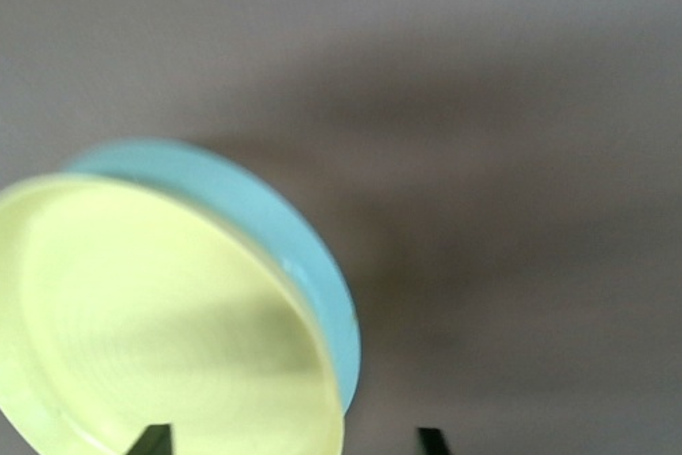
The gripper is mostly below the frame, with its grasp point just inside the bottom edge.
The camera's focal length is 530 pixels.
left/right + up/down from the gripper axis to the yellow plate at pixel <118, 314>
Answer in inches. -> 3.4 inches left, 0.9 inches up.
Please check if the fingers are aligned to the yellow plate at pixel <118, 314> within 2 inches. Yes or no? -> No.
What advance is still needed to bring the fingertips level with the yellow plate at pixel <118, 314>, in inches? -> Roughly 3.2 inches.
